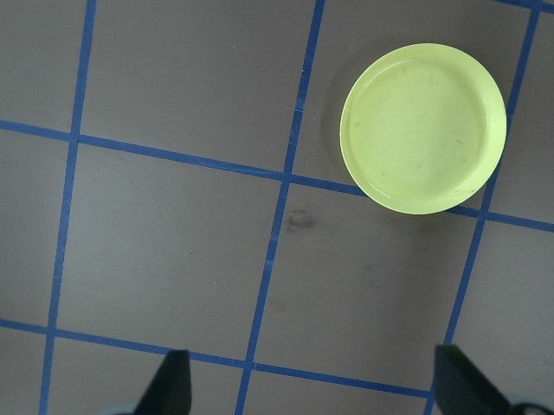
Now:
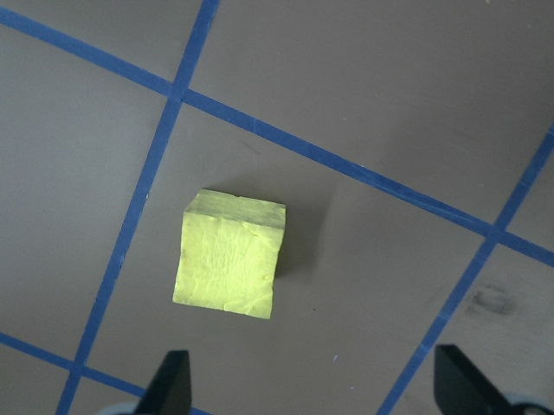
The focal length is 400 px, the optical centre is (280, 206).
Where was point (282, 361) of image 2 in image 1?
[182, 294]
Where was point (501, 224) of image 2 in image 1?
[288, 170]
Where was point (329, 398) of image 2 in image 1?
[220, 312]
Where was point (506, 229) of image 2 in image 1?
[292, 173]
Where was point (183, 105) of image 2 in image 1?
[79, 144]
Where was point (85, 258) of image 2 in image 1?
[41, 254]
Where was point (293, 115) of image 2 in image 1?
[144, 135]
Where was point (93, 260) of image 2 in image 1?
[46, 253]
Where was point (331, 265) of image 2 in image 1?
[193, 221]
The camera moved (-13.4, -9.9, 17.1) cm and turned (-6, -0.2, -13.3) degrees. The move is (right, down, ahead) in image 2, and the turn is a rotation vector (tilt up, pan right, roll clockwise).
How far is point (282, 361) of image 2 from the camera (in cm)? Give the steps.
Match in image 1: (182, 294)
Lens distortion: small
Without the rotation = (182, 294) rotated by (6, 0.2, 13.3) degrees = (172, 227)
Disparity in y = 227 − 361 = -134 px
Pixels from centre = 227 − 206 = 21 px
Depth = (focal length × move down − pixels from centre × move ahead) / disparity = (400 × (-9.9) − 21 × 17.1) / (-134) = (-3960 − 359.1) / (-134) = -4319.1 / (-134) = 32.2 cm
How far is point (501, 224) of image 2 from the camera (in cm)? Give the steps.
Match in image 1: (288, 170)
Lens distortion: small
Without the rotation = (288, 170) rotated by (6, 0.2, 13.3) degrees = (303, 131)
Disparity in x = 303 − 501 = -198 px
Pixels from centre = 303 − 280 = 23 px
Depth = (focal length × move right − pixels from centre × move ahead) / disparity = (400 × (-13.4) − 23 × 17.1) / (-198) = (-5360 − 393.3) / (-198) = -5753.3 / (-198) = 29.1 cm
